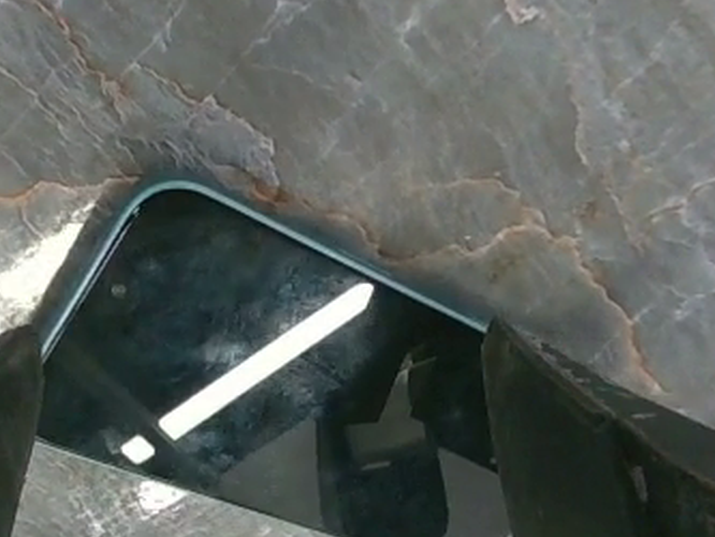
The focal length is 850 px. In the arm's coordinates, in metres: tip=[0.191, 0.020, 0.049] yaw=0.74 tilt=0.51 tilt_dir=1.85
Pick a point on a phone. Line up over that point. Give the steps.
Phone: at (230, 359)
Going straight down, the gripper lands at: (225, 271)
Offset right in the image ≈ 0.000 m
Offset up in the image ≈ -0.023 m
Image right, in the arm's axes = (cos(yaw), sin(yaw)) = (cos(0.74), sin(0.74)) = (0.738, 0.674)
Image up, in the arm's axes = (-sin(yaw), cos(yaw)) = (-0.674, 0.738)
Move = offset right × image right + offset up × image up = 0.000 × (0.738, 0.674) + (-0.023) × (-0.674, 0.738) = (0.016, -0.017) m
New position = tip + move = (0.191, 0.020) + (0.016, -0.017) = (0.207, 0.003) m
Length of the move = √(0.016² + (-0.017)²) = 0.023 m
Lined up before moving (within 0.02 m)? 0.023 ≥ 0.02, so no
